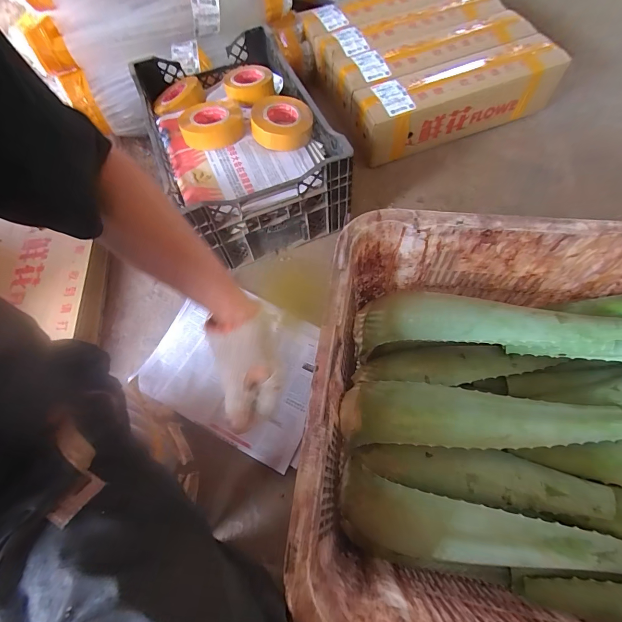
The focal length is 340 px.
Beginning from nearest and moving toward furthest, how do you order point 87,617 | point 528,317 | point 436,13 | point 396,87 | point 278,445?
point 87,617
point 528,317
point 278,445
point 396,87
point 436,13

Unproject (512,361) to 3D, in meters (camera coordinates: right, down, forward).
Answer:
(0.322, 0.081, 0.538)

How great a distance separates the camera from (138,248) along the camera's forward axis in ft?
1.04

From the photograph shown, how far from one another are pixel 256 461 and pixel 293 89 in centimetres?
93.0

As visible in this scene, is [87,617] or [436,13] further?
[436,13]

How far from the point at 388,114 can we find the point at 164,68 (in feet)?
2.11

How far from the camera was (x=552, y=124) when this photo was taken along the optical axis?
43.26 inches

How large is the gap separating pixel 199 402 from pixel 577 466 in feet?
2.14

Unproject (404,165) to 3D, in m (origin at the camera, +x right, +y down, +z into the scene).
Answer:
(0.285, -0.443, 1.023)

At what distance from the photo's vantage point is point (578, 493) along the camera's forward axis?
42.8 cm

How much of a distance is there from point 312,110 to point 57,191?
715 millimetres

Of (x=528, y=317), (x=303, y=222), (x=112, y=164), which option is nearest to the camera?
(x=112, y=164)

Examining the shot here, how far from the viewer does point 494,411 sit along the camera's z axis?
449 millimetres

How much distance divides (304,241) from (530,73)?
2.639ft

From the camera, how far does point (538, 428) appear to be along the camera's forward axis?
0.44 metres

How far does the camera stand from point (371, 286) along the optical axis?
0.58 meters

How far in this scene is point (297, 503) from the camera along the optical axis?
308 millimetres

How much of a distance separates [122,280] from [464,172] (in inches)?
40.34

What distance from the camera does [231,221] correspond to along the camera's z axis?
74.9 cm

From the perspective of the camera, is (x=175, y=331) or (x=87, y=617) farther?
(x=175, y=331)

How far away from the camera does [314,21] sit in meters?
1.08

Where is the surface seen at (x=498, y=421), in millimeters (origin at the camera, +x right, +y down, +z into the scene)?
(244, 144, 439)
